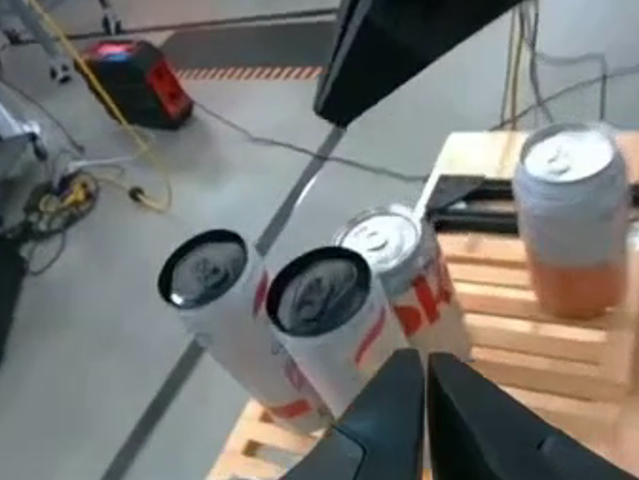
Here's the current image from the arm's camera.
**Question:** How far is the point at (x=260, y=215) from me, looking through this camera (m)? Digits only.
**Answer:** 2.339

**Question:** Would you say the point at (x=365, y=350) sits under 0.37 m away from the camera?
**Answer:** yes

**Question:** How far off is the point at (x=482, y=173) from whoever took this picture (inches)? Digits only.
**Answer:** 30.8

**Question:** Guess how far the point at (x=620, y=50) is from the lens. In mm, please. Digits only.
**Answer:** 2224

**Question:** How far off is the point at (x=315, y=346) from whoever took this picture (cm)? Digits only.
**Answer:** 28.4

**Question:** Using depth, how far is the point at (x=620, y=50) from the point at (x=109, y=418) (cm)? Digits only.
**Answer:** 218.5

